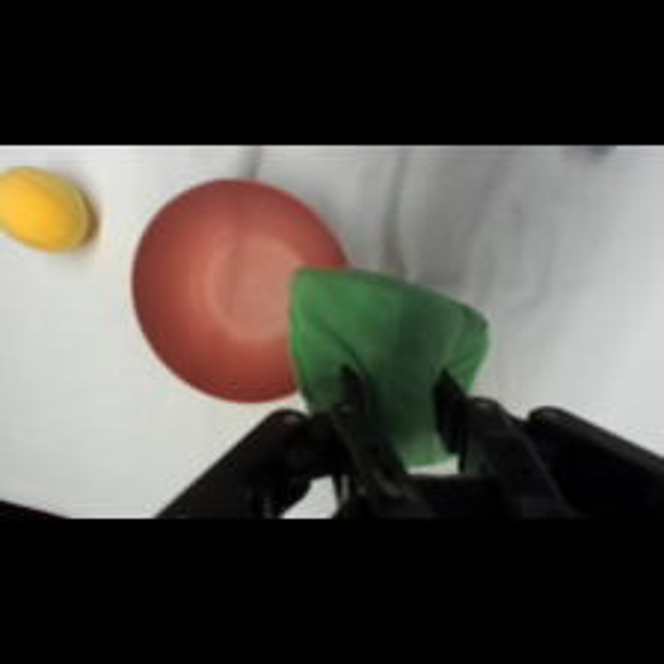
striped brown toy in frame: false
pink bowl pixel: column 223, row 289
pixel of the yellow ball: column 42, row 208
